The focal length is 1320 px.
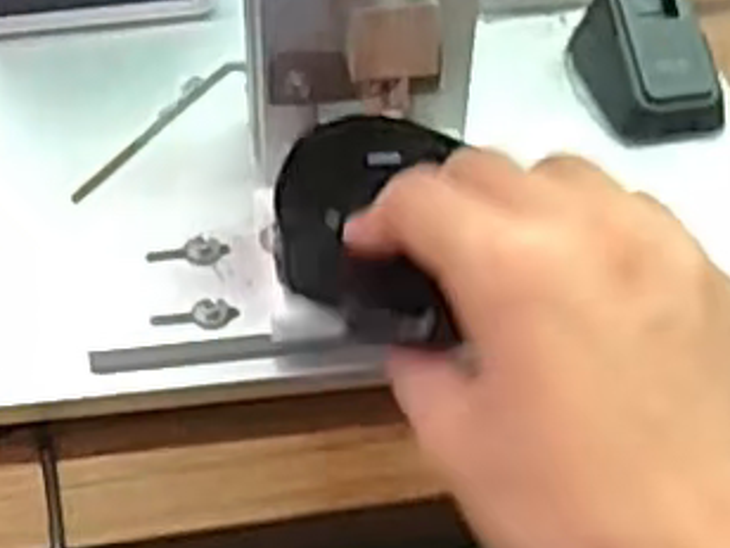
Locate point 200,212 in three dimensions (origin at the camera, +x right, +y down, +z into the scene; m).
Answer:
(-0.060, -0.022, 0.472)

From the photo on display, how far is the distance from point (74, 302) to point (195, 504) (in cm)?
8.0

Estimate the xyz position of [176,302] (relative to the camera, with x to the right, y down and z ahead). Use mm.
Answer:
(-63, 10, 438)

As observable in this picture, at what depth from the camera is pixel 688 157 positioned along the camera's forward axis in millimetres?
506

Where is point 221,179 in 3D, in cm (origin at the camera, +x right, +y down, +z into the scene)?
(-5.3, -3.5, 48.3)

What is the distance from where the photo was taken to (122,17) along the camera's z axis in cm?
56.3

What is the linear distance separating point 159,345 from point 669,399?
0.178m

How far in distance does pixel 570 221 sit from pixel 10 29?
324mm

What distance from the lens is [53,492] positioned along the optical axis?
1.384 ft

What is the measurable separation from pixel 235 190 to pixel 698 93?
17.1 cm

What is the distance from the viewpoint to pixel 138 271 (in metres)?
0.451

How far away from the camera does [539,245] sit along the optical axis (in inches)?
12.52

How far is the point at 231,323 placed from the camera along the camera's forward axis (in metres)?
0.430

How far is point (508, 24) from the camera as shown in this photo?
1.837ft

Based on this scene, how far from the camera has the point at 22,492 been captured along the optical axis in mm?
425

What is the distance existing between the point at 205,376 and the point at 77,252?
0.071 metres

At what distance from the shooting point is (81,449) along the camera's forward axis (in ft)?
1.412

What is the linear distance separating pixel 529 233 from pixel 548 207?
1.2cm
